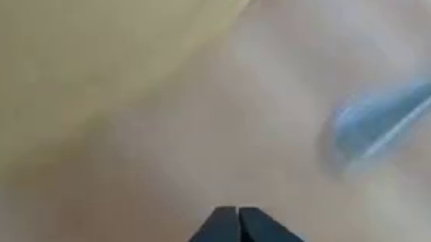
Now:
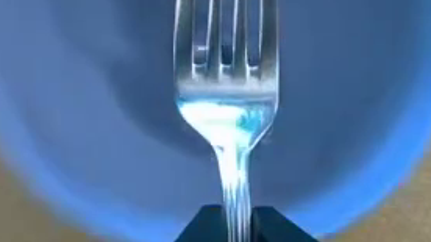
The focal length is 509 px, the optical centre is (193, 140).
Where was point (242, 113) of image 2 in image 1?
out of view
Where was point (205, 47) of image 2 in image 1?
out of view
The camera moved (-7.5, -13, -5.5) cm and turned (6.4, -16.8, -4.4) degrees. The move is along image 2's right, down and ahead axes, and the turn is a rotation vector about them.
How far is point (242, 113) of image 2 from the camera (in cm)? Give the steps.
Match in image 1: out of view, so can't triangulate
Depth by eye ≈ 12.3 cm
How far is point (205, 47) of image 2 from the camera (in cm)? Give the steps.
Match in image 1: out of view, so can't triangulate
Depth by eye ≈ 13.1 cm
